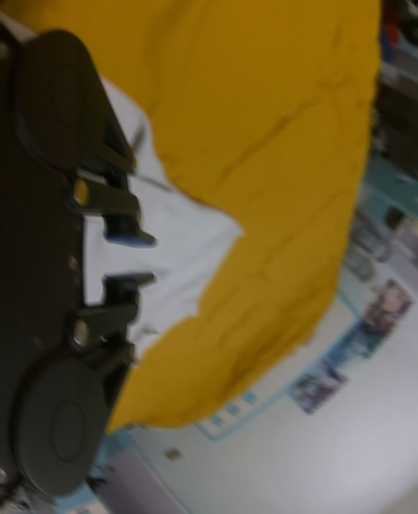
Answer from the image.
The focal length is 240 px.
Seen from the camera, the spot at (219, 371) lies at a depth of 123 cm.
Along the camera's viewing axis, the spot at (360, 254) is 145 cm out.
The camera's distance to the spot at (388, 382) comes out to 126 cm.
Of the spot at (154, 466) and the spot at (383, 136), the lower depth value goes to the spot at (383, 136).
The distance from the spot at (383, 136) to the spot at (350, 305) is 145 cm.
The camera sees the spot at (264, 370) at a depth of 133 cm.
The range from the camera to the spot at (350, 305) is 155 cm.
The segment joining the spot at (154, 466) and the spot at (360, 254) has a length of 255 cm.
